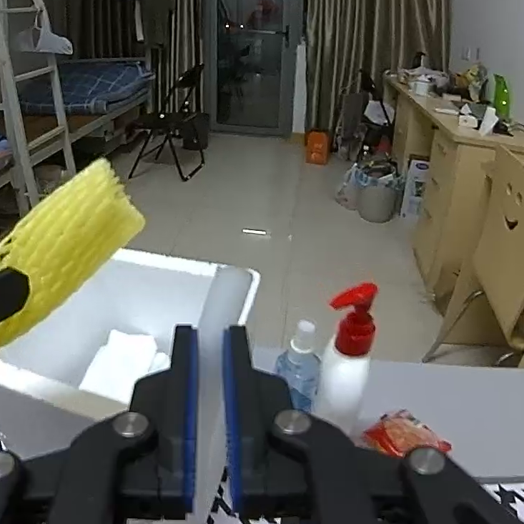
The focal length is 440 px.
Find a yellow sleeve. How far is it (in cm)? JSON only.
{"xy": [66, 231], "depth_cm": 16.3}
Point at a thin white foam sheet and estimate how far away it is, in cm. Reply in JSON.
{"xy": [221, 310], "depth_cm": 13.0}
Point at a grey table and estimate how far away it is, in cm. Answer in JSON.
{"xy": [495, 410], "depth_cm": 38.2}
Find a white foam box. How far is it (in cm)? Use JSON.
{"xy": [187, 274], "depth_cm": 36.2}
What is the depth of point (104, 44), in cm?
365.4
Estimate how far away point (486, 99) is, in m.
2.244
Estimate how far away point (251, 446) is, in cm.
7.4
